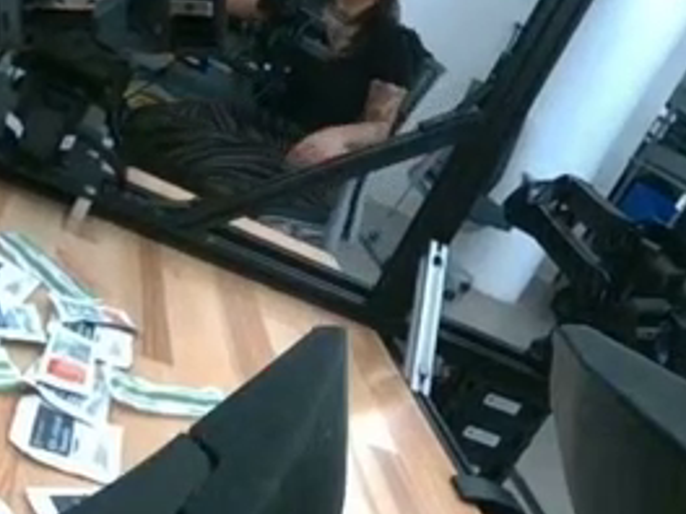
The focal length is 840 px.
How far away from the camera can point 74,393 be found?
47.6cm

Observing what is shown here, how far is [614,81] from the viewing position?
3772 mm

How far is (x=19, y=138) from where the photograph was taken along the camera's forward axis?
2.268 ft

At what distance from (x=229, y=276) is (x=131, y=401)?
272mm

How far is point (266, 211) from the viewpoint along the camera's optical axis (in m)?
0.763

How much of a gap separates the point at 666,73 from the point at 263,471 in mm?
4165

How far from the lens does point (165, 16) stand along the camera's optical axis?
544 millimetres

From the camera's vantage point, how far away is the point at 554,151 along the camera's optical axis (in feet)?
12.664

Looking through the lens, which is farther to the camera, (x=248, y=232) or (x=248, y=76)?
(x=248, y=76)

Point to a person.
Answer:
[333, 35]

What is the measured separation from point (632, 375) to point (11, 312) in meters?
0.483

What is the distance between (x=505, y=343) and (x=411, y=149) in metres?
0.286

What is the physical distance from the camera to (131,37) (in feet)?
1.710

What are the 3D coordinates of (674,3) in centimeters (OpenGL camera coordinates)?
(149.5, 114.3, -368.4)

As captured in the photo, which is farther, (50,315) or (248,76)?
(248,76)

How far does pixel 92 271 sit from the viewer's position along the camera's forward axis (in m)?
0.628

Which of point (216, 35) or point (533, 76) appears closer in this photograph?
point (216, 35)

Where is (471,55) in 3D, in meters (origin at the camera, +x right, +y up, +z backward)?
(0.612, 0.958, -3.945)
